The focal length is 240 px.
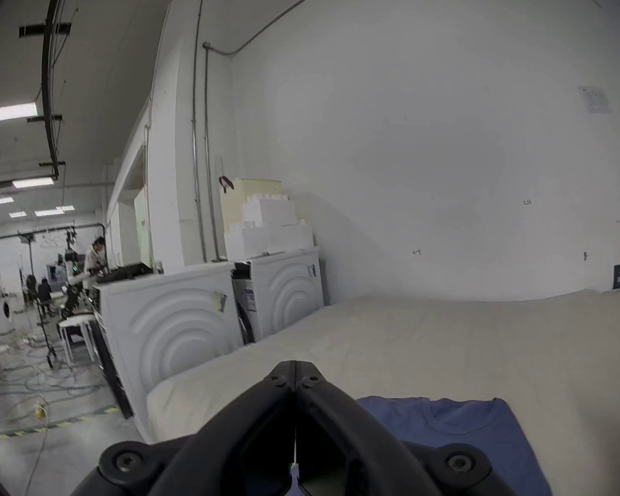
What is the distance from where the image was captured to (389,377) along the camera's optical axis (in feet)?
1.821

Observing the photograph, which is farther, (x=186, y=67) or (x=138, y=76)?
(x=138, y=76)

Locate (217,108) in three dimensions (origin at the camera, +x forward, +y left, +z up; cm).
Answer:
(196.5, 87.4, 135.9)

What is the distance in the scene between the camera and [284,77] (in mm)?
1694

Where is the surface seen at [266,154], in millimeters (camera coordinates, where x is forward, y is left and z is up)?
(1905, 355, 792)

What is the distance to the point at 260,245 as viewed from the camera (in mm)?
1205

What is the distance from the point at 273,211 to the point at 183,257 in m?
0.878

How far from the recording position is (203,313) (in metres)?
0.863

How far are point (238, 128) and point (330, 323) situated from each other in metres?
2.024

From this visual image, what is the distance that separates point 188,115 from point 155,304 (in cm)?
180.6

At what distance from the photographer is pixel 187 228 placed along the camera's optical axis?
5.613 ft

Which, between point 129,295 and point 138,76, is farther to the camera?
point 138,76

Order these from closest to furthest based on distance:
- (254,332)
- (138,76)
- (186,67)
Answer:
(254,332)
(186,67)
(138,76)

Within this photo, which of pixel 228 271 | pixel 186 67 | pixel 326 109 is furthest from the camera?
pixel 186 67

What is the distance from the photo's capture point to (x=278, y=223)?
134.2 centimetres

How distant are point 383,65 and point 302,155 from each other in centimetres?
85.5

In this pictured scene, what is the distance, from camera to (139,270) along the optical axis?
3.066 feet

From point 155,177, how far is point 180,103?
0.773 m

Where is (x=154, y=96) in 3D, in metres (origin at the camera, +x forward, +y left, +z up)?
(2.069, 1.782, 1.812)

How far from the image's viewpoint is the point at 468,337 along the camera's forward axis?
66.4cm

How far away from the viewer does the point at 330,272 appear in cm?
163.7

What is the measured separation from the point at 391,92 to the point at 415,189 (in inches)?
24.39

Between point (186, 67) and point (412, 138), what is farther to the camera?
point (186, 67)
